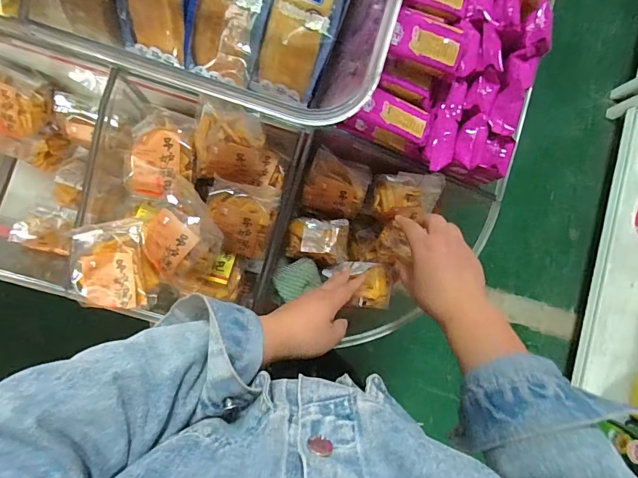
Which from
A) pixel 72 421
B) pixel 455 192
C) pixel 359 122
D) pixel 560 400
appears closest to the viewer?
pixel 72 421

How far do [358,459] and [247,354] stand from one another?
0.443 feet

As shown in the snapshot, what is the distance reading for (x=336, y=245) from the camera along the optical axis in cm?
57.5

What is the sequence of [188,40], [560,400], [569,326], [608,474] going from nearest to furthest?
[608,474] < [560,400] < [188,40] < [569,326]

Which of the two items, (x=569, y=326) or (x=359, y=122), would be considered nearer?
(x=359, y=122)

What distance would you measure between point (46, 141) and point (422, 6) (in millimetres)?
591

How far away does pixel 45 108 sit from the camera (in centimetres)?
59.7

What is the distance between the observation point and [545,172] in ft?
5.155

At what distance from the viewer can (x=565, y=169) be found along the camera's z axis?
153.1cm

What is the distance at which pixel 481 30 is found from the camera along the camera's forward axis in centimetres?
52.6

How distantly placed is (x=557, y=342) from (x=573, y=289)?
0.207 m

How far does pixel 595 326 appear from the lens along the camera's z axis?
1.340 metres

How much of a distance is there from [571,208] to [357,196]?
126.7 cm

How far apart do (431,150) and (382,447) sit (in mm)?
368

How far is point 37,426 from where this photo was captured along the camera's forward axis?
0.243 m

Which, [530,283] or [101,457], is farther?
[530,283]

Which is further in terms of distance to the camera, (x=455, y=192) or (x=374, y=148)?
(x=455, y=192)

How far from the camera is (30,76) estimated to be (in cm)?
56.9

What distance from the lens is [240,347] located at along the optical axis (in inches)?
13.64

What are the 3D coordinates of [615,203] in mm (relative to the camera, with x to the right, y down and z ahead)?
(1014, -120, 1406)

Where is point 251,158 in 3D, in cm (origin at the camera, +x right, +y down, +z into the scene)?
(-7.8, -9.2, 47.3)

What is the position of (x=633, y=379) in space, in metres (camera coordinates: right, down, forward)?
(1.035, 0.462, 1.355)

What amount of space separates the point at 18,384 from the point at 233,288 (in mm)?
308
